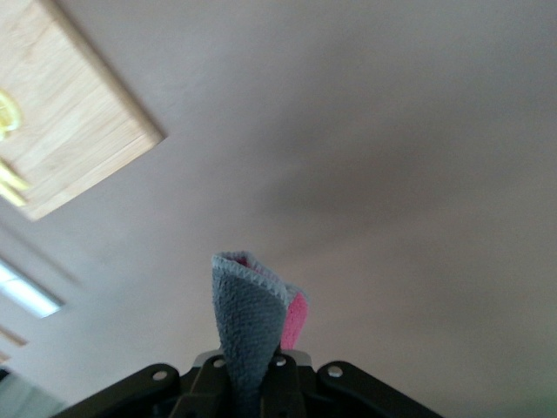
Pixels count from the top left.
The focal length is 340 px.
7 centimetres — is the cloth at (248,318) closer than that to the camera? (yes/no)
No
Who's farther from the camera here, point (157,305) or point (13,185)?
Point (157,305)
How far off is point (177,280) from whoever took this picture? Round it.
Approx. 59 centimetres
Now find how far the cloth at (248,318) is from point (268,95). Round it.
Approx. 28 centimetres
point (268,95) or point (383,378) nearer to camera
Point (268,95)
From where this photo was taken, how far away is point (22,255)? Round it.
Approx. 68 centimetres
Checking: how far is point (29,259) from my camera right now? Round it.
Approx. 68 centimetres
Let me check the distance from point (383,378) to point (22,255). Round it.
Approx. 75 centimetres
